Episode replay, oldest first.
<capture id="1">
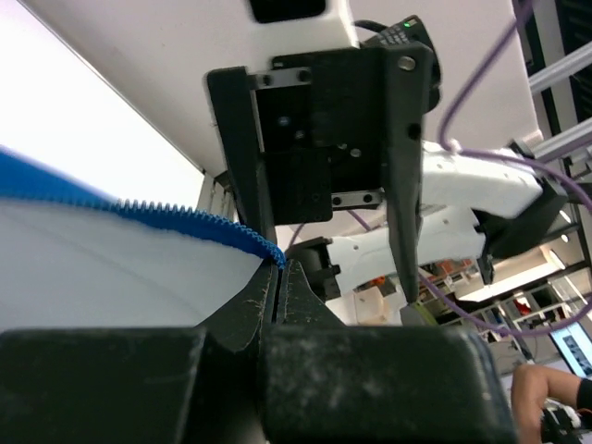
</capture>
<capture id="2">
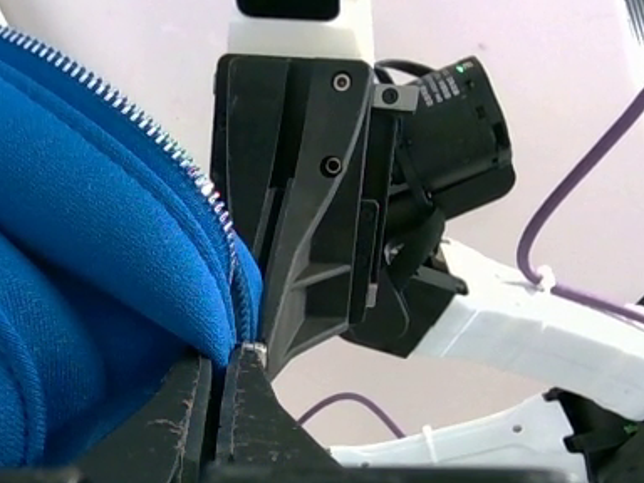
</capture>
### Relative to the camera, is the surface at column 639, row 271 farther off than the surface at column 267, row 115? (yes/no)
Yes

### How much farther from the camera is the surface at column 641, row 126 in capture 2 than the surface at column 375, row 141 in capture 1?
0.518 m

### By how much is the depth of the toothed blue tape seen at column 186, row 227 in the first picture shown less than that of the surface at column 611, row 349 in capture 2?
0.277 m

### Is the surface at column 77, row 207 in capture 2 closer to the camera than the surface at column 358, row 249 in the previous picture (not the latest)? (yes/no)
Yes

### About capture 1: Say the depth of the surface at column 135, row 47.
0.571 m

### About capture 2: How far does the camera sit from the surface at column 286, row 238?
0.219 m

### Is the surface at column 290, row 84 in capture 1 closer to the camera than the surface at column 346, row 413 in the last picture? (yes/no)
Yes

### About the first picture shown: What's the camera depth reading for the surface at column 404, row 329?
0.034 m

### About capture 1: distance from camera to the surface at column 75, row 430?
0.029 m

